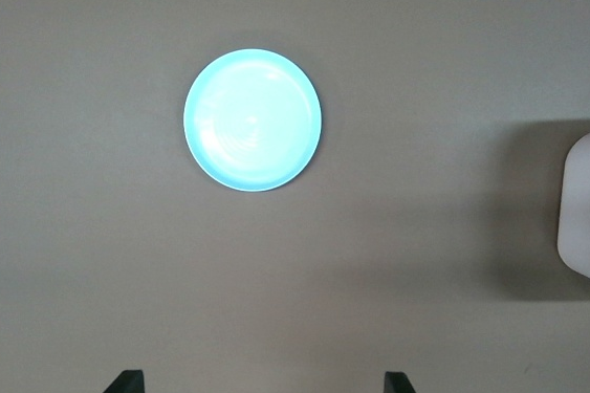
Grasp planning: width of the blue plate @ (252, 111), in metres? 0.185 m
